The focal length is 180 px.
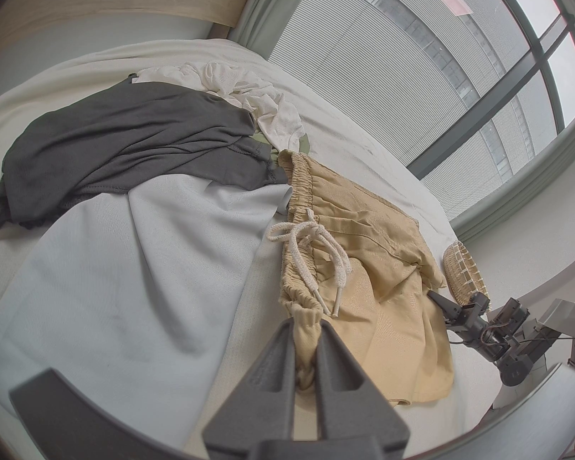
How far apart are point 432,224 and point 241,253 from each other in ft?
2.795

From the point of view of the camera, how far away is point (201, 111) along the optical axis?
185 millimetres

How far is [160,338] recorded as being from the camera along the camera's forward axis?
100 millimetres

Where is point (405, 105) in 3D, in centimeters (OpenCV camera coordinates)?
(79.7, -85.1, 95.2)

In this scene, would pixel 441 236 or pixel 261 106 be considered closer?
pixel 261 106

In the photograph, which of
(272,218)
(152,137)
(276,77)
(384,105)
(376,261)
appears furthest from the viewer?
(384,105)

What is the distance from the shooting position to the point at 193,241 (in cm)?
14.4

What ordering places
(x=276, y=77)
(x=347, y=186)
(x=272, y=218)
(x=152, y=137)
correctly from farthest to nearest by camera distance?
(x=276, y=77) → (x=347, y=186) → (x=272, y=218) → (x=152, y=137)

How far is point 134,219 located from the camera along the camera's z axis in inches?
4.56

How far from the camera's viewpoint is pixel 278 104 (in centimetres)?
31.9

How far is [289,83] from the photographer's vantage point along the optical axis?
0.689 metres

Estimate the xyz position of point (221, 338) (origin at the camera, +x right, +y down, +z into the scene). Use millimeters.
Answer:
(-52, 84, 128)

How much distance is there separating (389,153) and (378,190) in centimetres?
81.8

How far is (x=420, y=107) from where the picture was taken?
0.933 m

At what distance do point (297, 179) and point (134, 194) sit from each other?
17.6 cm

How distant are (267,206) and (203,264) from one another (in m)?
0.098

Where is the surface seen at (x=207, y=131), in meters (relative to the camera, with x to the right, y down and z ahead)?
(-0.089, -0.107, 0.179)

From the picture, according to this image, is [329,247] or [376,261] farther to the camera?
[376,261]

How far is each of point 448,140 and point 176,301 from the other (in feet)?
5.522

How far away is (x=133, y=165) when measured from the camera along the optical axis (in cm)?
12.3

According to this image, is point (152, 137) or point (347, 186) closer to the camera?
point (152, 137)

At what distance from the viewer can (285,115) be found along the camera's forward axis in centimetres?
32.4

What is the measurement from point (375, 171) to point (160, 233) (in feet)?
1.976
